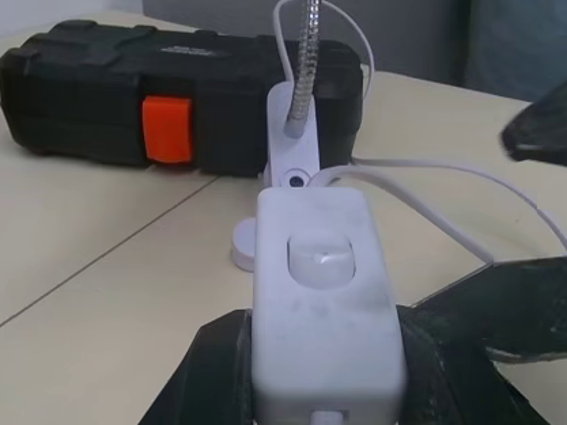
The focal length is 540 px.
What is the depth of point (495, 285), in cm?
13.5
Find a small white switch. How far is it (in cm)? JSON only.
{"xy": [320, 253], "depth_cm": 9.3}
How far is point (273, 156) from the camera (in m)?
0.300
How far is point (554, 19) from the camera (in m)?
0.657
